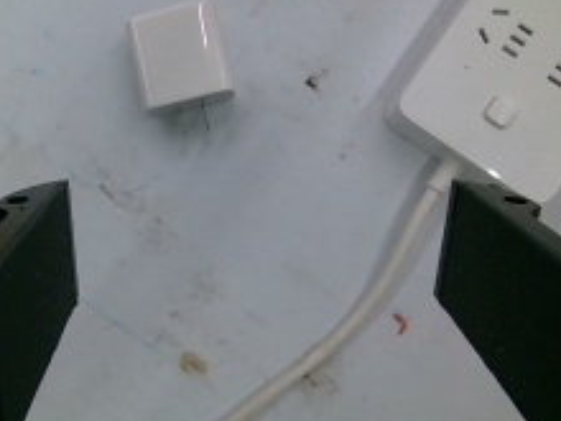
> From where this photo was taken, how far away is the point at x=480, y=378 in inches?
11.9in
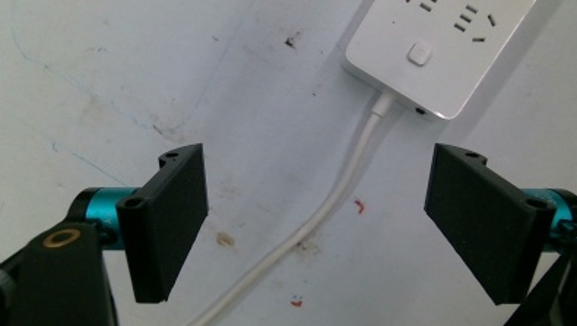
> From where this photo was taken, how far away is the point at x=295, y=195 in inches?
9.9in
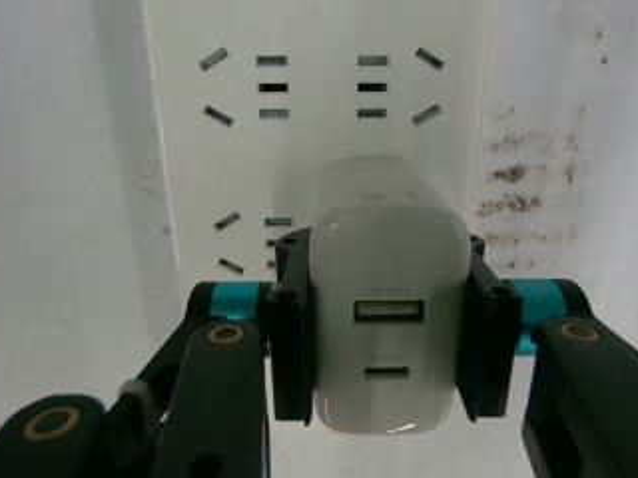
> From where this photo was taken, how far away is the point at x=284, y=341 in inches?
3.1in
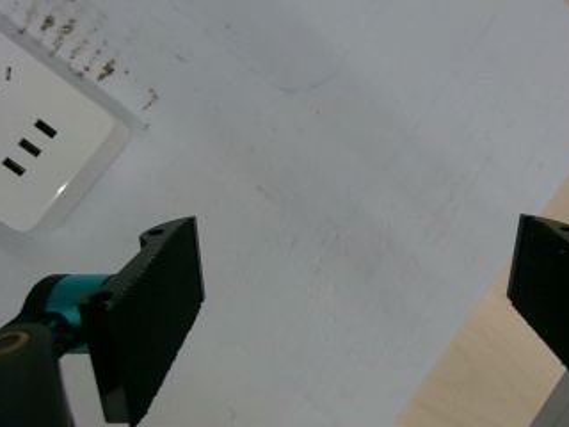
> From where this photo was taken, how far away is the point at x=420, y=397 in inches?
11.4in
